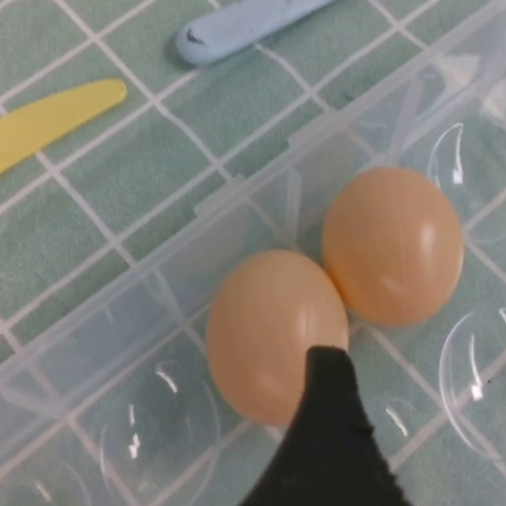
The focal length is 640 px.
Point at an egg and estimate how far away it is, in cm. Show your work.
Pixel: (393, 248)
Opposite edges: (393, 168), (393, 325)
Size in the image = 325 - 168 = 157 px
Real size: about 5.1 cm
Distance from the camera = focal length * real size / size in the image = 640 * 5.1 / 157 = 20.8 cm
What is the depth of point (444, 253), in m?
0.194
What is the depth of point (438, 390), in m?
0.222
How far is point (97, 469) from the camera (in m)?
0.217
